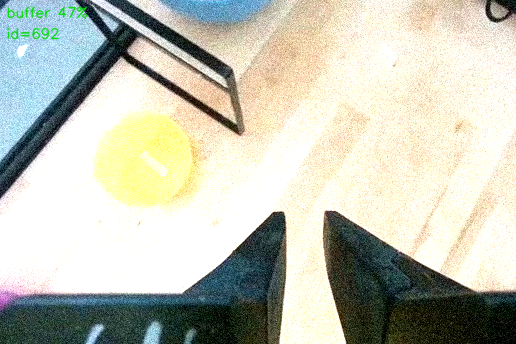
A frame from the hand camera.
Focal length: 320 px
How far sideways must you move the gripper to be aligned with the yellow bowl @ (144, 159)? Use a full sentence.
Centering the tool tip on the yellow bowl @ (144, 159) calls for a sideways translation of 19.4 centimeters left.
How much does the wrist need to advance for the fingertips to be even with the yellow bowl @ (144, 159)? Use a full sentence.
The yellow bowl @ (144, 159) lies ahead of the gripper tips, along the gripper axis, by 31.3 centimeters.
